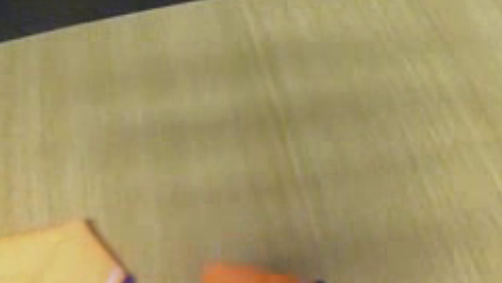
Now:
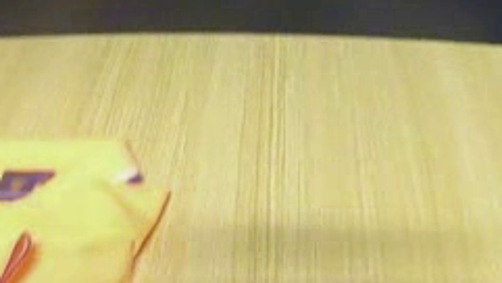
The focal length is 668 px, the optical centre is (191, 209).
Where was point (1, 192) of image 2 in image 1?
out of view
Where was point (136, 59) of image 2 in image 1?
[54, 70]
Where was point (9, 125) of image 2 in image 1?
out of view
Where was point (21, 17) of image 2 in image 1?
out of view
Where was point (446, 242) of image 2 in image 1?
out of view
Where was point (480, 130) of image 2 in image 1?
out of view
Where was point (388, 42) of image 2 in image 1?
out of view
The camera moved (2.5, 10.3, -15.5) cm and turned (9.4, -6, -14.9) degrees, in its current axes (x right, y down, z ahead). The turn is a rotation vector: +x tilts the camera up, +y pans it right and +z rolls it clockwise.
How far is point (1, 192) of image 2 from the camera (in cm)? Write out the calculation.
Same point in image 1: out of view, so can't triangulate
Depth by eye: about 45.3 cm
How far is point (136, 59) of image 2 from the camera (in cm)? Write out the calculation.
Same point in image 1: (54, 70)
Lens distortion: too large to triangulate
Depth by eye: about 55.8 cm
